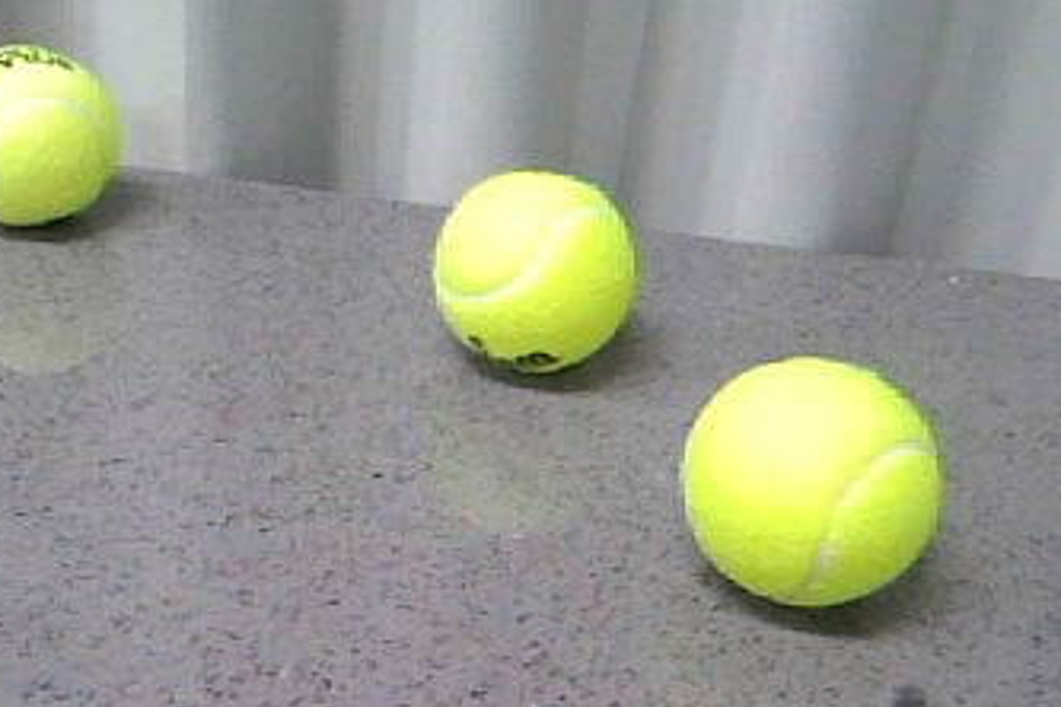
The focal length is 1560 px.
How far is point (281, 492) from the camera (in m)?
0.461
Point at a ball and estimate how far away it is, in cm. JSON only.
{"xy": [810, 469], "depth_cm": 39.7}
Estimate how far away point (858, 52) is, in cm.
60.8
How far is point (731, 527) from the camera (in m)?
0.407
